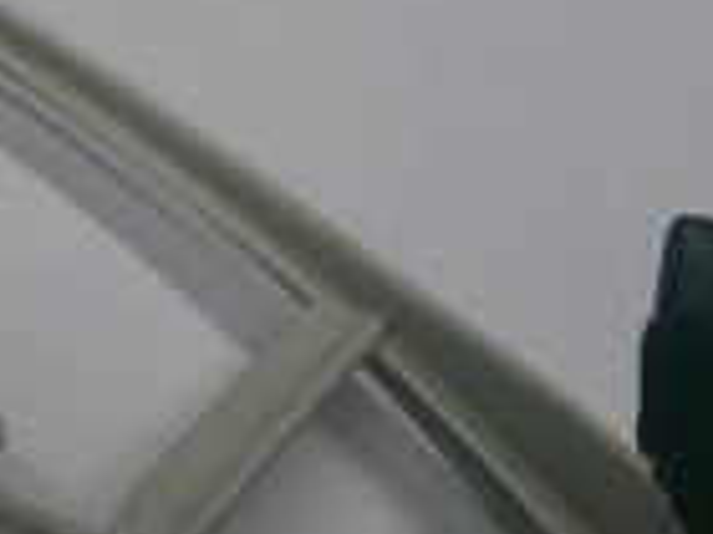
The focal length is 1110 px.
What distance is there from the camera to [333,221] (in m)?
0.19

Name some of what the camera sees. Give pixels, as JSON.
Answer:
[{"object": "hanger", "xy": [155, 144]}]

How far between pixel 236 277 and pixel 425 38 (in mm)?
77

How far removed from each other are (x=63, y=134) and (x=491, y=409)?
81 millimetres

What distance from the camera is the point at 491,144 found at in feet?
0.70

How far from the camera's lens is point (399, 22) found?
22.7cm

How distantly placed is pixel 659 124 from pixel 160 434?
128 millimetres

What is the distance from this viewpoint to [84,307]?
0.16 metres

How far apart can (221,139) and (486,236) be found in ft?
0.16

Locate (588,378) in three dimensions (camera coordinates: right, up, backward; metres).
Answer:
(0.035, -0.017, -0.186)

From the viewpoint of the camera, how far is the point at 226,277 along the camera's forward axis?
0.570 ft

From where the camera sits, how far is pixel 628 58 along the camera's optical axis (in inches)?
9.58

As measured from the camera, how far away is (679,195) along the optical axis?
22.1 centimetres

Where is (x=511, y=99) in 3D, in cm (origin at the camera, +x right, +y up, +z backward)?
(2.9, 3.3, -22.3)

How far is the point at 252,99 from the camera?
200 mm
